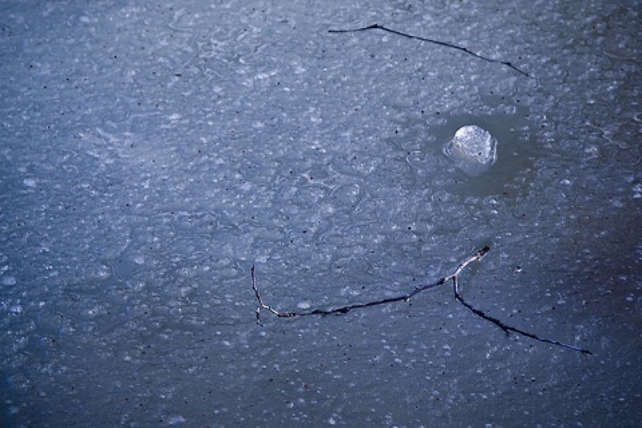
How far away does the small ice fragment @ [472, 150] sit from the point where this was shot?
[1] 167 centimetres
[2] 81 centimetres
2
please estimate depth for the dark twig @ [407, 297]
[1] 74 centimetres
[2] 49 centimetres
1
Along the viewing direction, how far away is the spot at pixel [252, 221]?
[1] 45 centimetres
[2] 79 centimetres
[3] 26 centimetres
[4] 15 centimetres
2
Tell me how far into the scene the spot at pixel [63, 146] sits, measured from the camera.
[1] 133 centimetres
[2] 84 centimetres
2
Length of the straight line joining the dark twig @ [407, 297] and the small ice fragment @ [472, 150]?
[1] 47 centimetres
[2] 26 centimetres
[3] 14 centimetres
3
What's the distance to the spot at pixel [634, 250] from the camera position?
[1] 107 centimetres
[2] 149 centimetres
[3] 54 centimetres
[4] 76 centimetres
4
The spot at pixel [254, 145] — depth?
[1] 146 centimetres
[2] 48 centimetres
[3] 83 centimetres
3
